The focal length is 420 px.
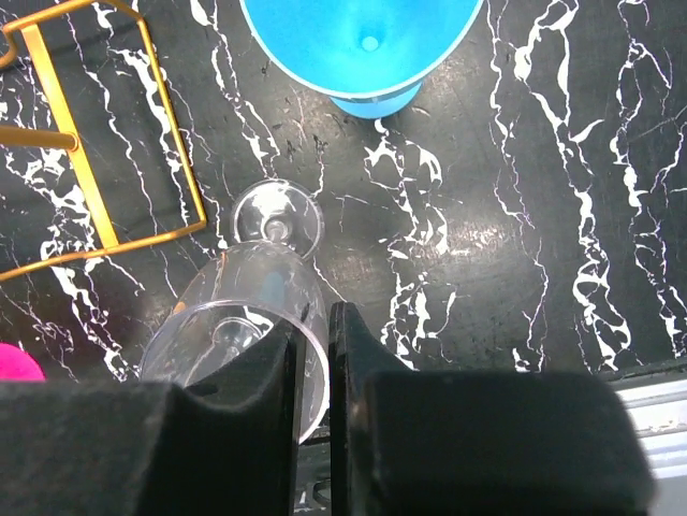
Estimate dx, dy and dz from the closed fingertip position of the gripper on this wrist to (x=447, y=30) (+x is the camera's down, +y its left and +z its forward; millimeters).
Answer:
(-99, -45, 1)

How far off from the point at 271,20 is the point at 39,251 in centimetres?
30.5

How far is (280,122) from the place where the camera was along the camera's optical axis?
30.2 cm

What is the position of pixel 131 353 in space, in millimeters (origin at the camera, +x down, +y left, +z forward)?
(78, 183, 360)

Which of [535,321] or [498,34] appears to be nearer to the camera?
[498,34]

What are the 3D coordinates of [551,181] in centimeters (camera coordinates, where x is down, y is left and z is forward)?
(-5.7, -14.7, 29.8)

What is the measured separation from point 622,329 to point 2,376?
0.52m

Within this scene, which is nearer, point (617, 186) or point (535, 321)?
point (617, 186)

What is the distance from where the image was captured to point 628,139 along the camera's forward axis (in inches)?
11.31

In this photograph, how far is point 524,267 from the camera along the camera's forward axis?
316 mm

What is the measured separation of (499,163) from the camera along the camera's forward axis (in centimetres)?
29.8

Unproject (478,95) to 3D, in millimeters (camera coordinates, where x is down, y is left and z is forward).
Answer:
(-114, -92, 288)

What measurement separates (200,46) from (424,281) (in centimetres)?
23.4

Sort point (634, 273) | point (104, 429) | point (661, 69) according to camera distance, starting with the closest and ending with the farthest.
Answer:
1. point (104, 429)
2. point (661, 69)
3. point (634, 273)

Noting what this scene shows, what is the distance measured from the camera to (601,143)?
11.39 inches

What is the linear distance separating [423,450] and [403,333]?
0.31m

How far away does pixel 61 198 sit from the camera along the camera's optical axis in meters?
0.33

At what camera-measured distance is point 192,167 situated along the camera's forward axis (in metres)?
0.32

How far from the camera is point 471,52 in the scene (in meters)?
0.28

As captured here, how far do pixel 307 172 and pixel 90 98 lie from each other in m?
0.17

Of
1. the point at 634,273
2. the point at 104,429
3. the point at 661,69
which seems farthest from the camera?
the point at 634,273

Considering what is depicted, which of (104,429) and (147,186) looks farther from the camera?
(147,186)

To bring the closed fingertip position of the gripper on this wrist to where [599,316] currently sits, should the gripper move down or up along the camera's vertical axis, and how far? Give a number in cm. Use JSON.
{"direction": "down", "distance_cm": 2.5}

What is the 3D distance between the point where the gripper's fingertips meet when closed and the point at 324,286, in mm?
182

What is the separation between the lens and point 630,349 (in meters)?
0.33

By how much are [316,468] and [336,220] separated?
225mm

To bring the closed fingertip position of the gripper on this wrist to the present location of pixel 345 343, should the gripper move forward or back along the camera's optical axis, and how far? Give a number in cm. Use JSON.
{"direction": "back", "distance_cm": 4.9}
